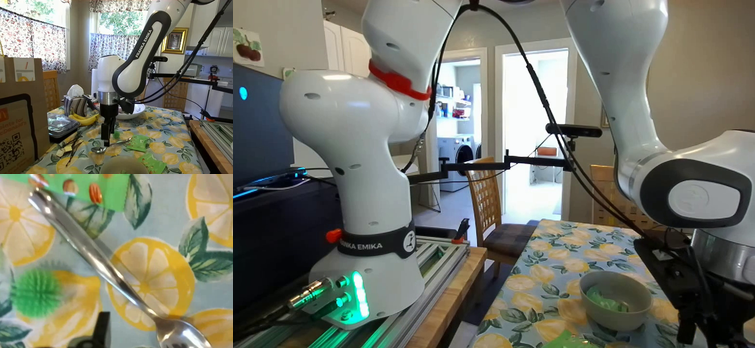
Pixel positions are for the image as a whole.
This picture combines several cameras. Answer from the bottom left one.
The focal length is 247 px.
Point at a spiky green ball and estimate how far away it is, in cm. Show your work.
Location: (35, 292)
Edges: (11, 293), (61, 293)
Apparent span = 61 - 11 = 50 px
True span ≈ 4.2 cm
Depth = focal length × true span / apparent span = 247 × 4.2 / 50 = 20.7 cm
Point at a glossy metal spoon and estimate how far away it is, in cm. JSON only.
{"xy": [125, 287], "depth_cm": 20.6}
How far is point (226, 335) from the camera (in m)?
0.223
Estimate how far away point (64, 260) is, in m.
0.203
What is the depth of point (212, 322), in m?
0.220
